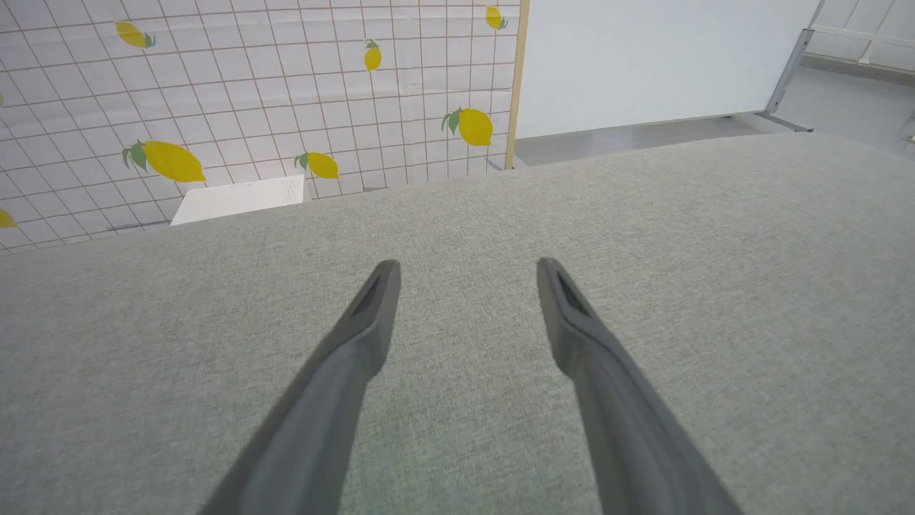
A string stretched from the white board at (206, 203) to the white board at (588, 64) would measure 0.984 metres.
